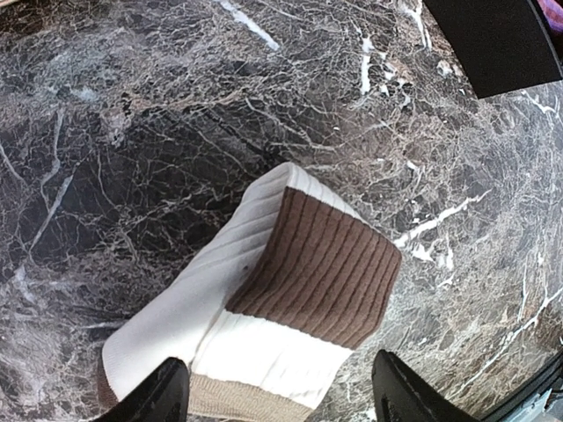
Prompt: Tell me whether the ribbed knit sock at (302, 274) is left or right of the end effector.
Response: right

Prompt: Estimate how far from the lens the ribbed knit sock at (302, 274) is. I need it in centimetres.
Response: 13.1 cm

